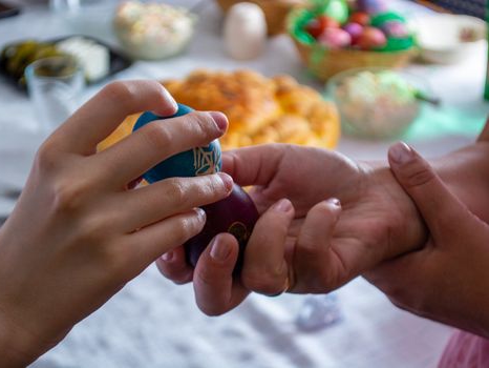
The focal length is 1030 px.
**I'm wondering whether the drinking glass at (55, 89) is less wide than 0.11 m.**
Yep

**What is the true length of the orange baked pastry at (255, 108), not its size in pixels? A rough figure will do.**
0.3 m

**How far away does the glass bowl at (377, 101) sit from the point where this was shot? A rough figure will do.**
1.3 m

